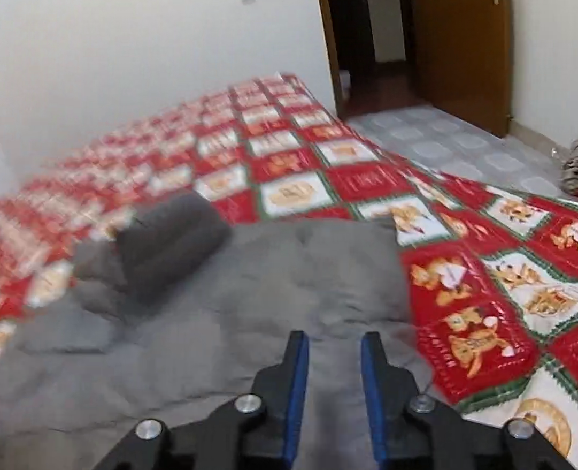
1. Depth to pixel x=92, y=135, please. In m, please.
Maybe 1.77 m.
2. Not the pixel distance, the real one: how far is pixel x=456, y=74 from pixel x=276, y=242, in m?
Looks like 2.19 m.
3. Pixel x=192, y=68 vs pixel x=354, y=427: is the first one nearer the camera? Reply YES or NO.
NO
4. Pixel x=303, y=26 — depth, in m?
It's roughly 1.74 m from the lens.
5. What's the camera-distance offset of pixel x=456, y=74 beyond pixel x=276, y=242, in m?
Estimated 1.55 m.
6. What's the z-distance of pixel x=271, y=273 from the camera, in m?
0.24 m from the camera.
